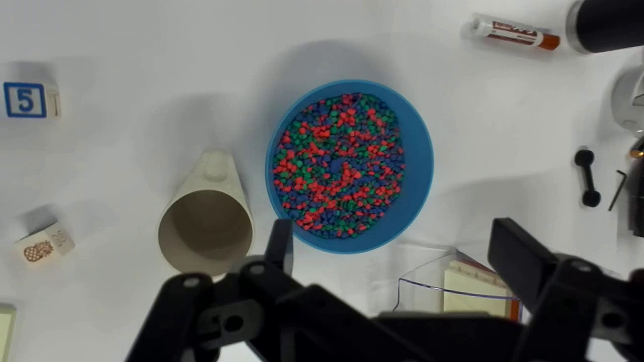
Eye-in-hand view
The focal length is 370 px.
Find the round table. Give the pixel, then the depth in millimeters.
The camera can't see the round table from here.
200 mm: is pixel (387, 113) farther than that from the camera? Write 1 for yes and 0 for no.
1
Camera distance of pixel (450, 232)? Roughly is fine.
Judging by eye, pixel (450, 232) is 481 mm from the camera.
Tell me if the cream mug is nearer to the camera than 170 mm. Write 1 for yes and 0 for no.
0
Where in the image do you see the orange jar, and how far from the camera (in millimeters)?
I can't find the orange jar in this picture.
